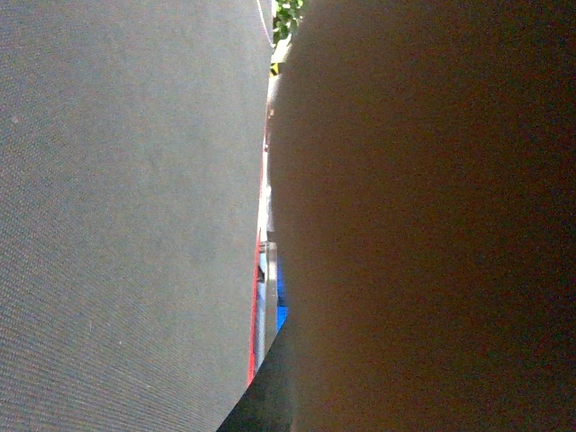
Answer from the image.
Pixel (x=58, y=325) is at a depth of 207 mm.
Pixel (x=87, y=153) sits 250 mm from the camera.
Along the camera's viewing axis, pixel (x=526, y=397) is 41 mm out.
